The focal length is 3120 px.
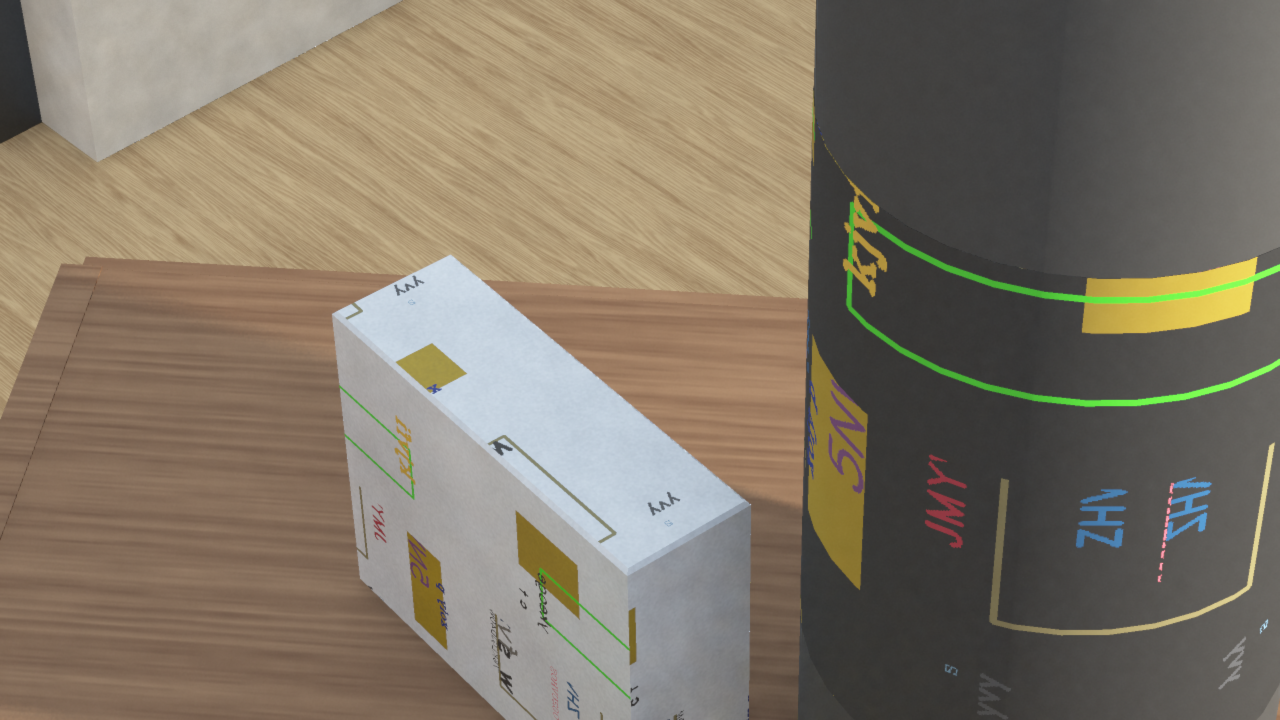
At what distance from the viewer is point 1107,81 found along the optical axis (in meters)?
0.435

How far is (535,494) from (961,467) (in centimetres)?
8.9

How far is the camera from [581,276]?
2.722m

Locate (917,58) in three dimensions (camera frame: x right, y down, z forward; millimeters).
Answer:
(40, -43, 447)

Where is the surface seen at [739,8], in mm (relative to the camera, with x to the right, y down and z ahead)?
(96, -340, 3023)

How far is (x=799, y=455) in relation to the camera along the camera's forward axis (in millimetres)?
657

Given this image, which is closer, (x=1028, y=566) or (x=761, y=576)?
(x=1028, y=566)

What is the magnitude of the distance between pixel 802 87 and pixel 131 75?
620 millimetres

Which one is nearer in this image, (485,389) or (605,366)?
(485,389)

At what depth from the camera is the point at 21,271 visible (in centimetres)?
273.9

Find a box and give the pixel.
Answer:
[536, 514]

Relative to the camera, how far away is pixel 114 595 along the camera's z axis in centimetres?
62.9

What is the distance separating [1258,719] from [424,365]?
162 millimetres

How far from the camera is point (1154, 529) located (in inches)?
19.41

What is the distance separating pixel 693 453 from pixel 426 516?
0.086 m

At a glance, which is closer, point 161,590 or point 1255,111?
point 1255,111

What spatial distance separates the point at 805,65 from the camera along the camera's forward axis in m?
2.951

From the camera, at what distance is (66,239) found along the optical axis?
9.095 feet
